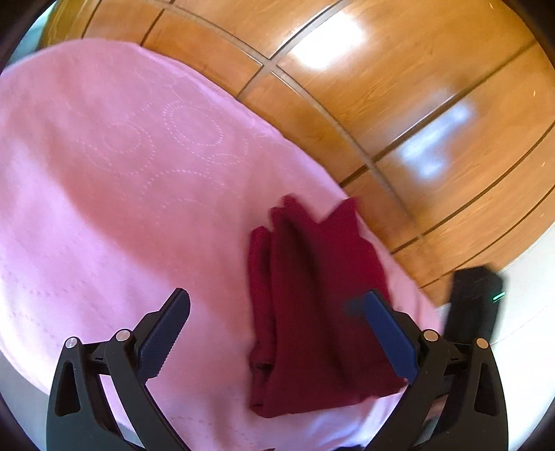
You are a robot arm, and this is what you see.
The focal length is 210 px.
- Which one's further back, pixel (393, 219) or pixel (101, 287)?
A: pixel (101, 287) B: pixel (393, 219)
- B
- Looking from the camera, how much further away is pixel (417, 223) than pixel (224, 57)?
A: 15 cm B: 25 cm C: 43 cm D: 74 cm
- B
- What's the camera depth reading for pixel (254, 183)?
A: 21 cm B: 33 cm C: 51 cm
- B
- Calculate the distance from pixel (254, 183) to pixel (101, 287).
A: 26 cm B: 17 cm
- A
- How much is the distance from pixel (236, 137) to pixel (417, 223)?
A: 36 cm B: 19 cm C: 67 cm D: 125 cm
- C
